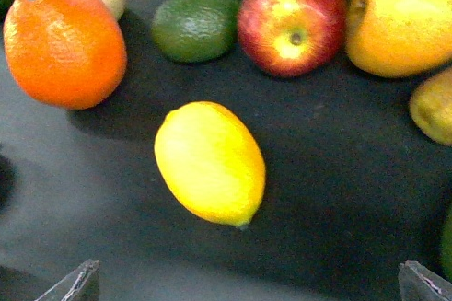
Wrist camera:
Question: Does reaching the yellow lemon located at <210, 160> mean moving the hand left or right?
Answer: left

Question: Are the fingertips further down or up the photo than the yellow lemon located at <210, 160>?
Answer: down

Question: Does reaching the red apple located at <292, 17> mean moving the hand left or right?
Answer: right

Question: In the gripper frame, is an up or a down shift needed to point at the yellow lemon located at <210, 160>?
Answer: down

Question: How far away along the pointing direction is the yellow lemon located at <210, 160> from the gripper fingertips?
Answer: around 5.0 inches

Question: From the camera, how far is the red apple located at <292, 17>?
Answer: around 10.3 inches

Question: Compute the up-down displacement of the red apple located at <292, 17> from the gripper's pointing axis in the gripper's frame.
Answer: 1.9 inches up

